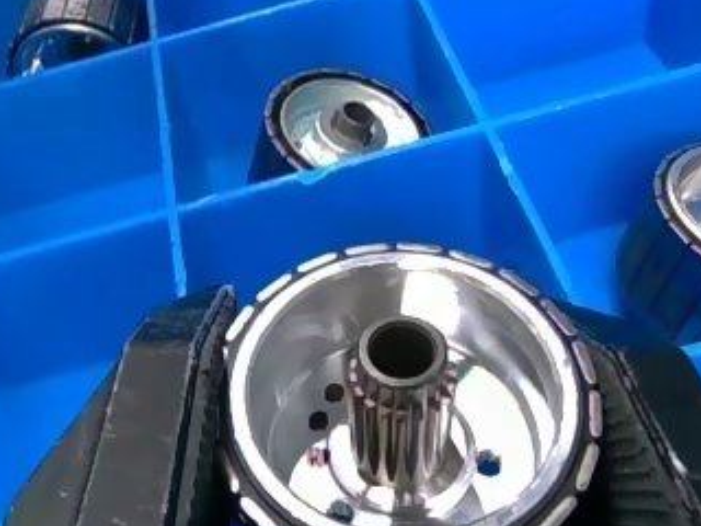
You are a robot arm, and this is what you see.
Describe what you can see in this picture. Two dark gripper fingers hold a shiny round metal part with a splined hub above a blue divided tray, where similar parts sit in some of the compartments.
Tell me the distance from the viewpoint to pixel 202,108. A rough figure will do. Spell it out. eighteen centimetres
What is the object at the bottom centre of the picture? A round metal part with a splined hub
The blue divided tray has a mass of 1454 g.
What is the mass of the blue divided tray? The blue divided tray has a mass of 1454 g.
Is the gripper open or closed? Closed around a part
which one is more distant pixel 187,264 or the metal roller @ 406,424 pixel 187,264
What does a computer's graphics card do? It processes and produces the images shown on the screen.
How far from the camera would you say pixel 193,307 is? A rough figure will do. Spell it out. nine centimetres
